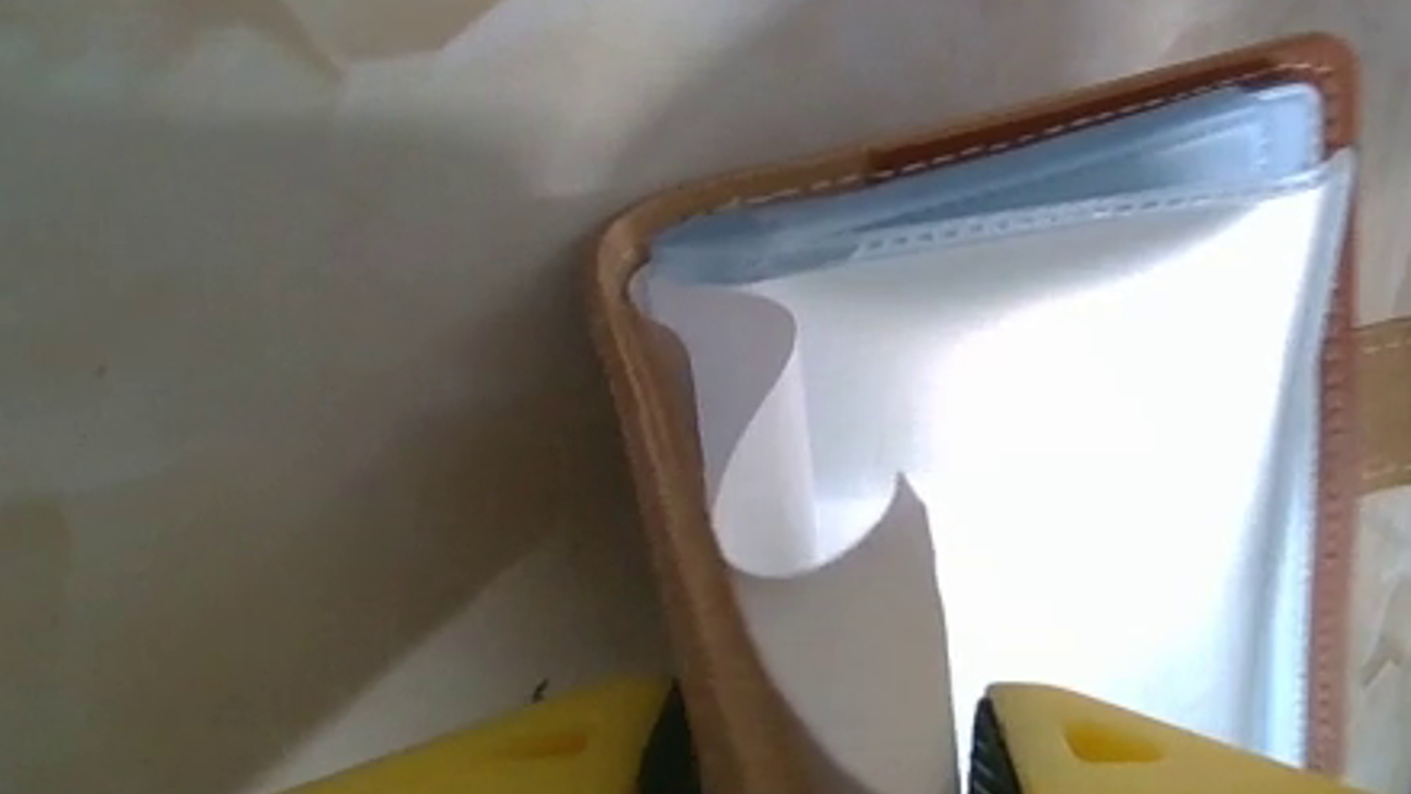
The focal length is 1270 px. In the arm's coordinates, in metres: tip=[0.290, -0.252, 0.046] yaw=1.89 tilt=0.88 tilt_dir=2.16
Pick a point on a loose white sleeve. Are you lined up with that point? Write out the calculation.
Loose white sleeve: pixel (856, 734)
Where the gripper would land if it went straight down: (835, 739)
Error right in the picture ~ -0.002 m
Error up in the picture ~ 0.003 m
Picture right, in the arm's axes = (cos(yaw), sin(yaw)) = (cos(1.89), sin(1.89)) = (-0.314, 0.949)
Picture up, in the arm's axes = (-sin(yaw), cos(yaw)) = (-0.949, -0.314)
Move = error right * picture right + error up * picture up = -0.002 * (-0.314, 0.949) + 0.003 * (-0.949, -0.314) = (-0.002, -0.003) m
Target = tip + move = (0.290, -0.252) + (-0.002, -0.003) = (0.288, -0.255) m
Length of the move = sqrt((-0.002)**2 + (-0.003)**2) = 0.004 m
Lined up (within 0.02 m)? 0.004 < 0.02, so yes
